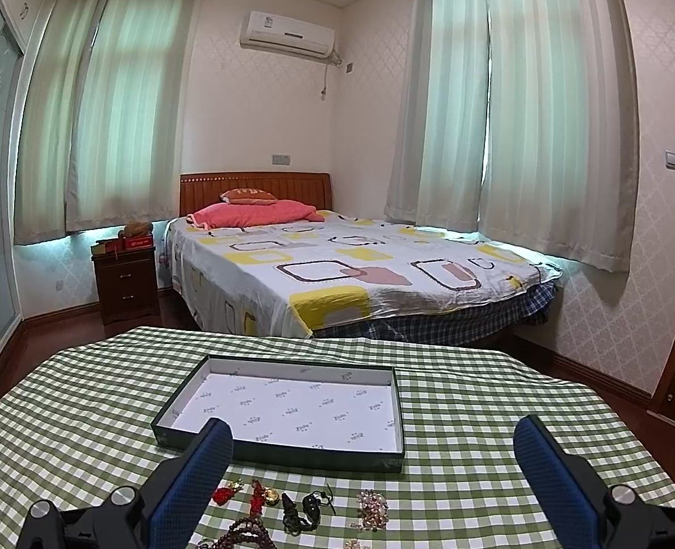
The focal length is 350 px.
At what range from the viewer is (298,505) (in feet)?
1.014

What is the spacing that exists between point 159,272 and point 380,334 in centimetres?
209.0

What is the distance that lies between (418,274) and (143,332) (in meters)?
0.851

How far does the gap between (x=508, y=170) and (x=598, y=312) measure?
34.49 inches

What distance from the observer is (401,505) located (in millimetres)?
308

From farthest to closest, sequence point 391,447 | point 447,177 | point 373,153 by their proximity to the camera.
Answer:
point 373,153
point 447,177
point 391,447

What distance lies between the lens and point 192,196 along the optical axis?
2460mm

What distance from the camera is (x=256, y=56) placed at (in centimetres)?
250.8

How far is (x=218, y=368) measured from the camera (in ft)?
1.871

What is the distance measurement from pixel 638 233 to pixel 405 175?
1515 millimetres

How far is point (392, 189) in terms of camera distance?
2.410m

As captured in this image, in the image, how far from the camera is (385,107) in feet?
8.173

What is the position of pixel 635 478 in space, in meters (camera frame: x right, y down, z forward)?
(0.407, 0.263, 0.278)

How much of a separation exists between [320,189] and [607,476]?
3055 millimetres

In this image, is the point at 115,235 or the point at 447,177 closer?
the point at 447,177

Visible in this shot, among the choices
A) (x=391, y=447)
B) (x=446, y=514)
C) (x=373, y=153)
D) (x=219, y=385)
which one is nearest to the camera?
(x=446, y=514)

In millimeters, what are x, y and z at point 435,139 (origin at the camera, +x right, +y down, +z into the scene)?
(586, -859, 2005)

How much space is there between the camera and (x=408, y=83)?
2.098 meters

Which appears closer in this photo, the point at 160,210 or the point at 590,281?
the point at 590,281

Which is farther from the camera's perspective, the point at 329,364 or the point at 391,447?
the point at 329,364

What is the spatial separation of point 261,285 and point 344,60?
284.2 cm

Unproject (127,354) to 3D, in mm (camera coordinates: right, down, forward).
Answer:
(-445, 149, 621)

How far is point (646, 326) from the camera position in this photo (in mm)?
1130
